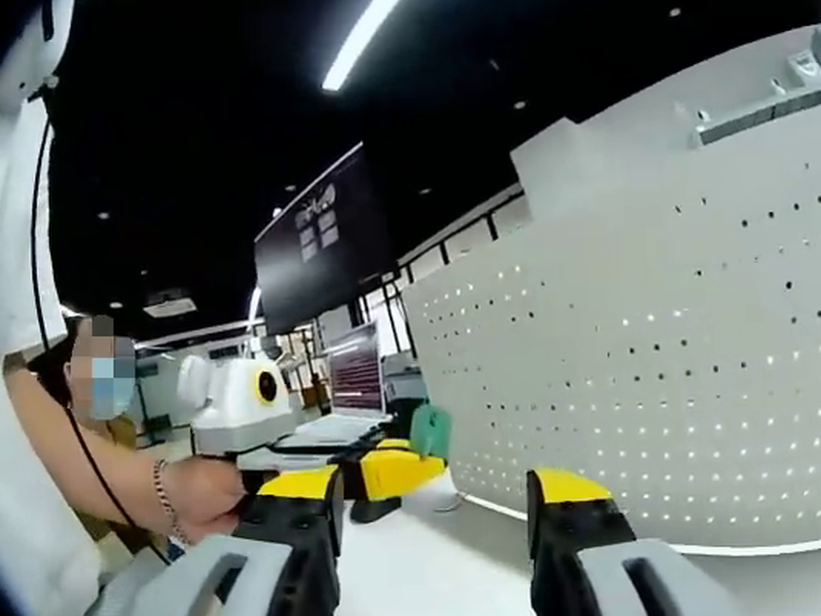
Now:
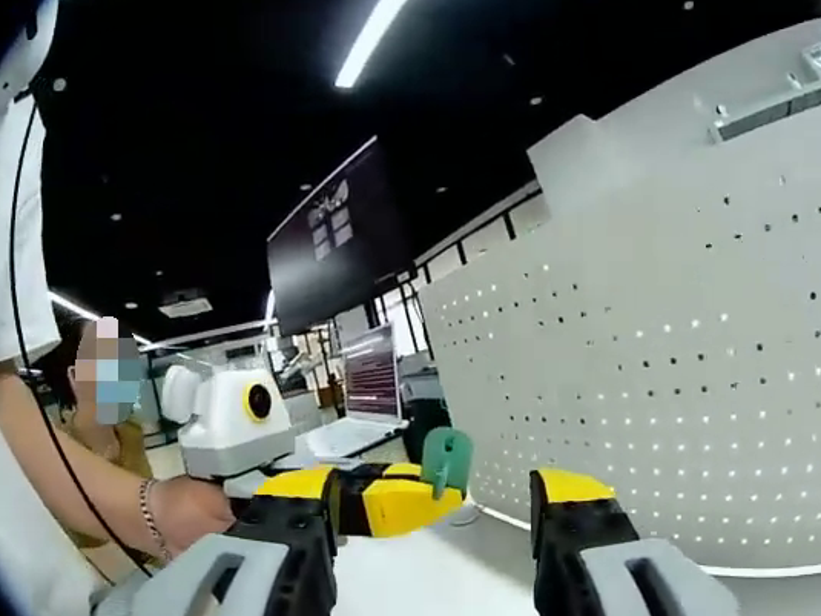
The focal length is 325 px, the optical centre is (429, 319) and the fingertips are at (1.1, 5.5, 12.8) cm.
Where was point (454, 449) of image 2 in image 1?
[437, 424]
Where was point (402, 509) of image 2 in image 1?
[394, 473]
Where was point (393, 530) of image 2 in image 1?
[386, 493]
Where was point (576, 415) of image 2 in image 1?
[560, 402]
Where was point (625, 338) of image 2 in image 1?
[606, 328]
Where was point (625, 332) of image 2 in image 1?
[606, 323]
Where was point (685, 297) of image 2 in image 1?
[664, 291]
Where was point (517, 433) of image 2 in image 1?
[506, 423]
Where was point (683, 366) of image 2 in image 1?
[665, 352]
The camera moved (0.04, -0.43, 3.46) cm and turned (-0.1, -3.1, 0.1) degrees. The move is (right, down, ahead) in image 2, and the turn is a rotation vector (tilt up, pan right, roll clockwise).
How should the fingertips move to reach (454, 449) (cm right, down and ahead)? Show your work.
Match in image 1: (437, 424)
Lens distortion: too large to triangulate
Estimated depth ≈ 15.4 cm
Right of the camera ≈ 1.2 cm
Down from the camera ≈ 6.5 cm
Offset = (right, down, depth) - fingertips = (1.2, 6.5, 15.4) - (1.1, 5.5, 12.8) = (0.1, 1.0, 2.6) cm
Between the fingers? no
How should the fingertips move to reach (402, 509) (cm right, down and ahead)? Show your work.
Match in image 1: (394, 473)
Lens distortion: too large to triangulate
Estimated depth ≈ 13.7 cm
Right of the camera ≈ -1.3 cm
Down from the camera ≈ 9.1 cm
Offset = (right, down, depth) - fingertips = (-1.3, 9.1, 13.7) - (1.1, 5.5, 12.8) = (-2.4, 3.6, 0.9) cm
Between the fingers? no
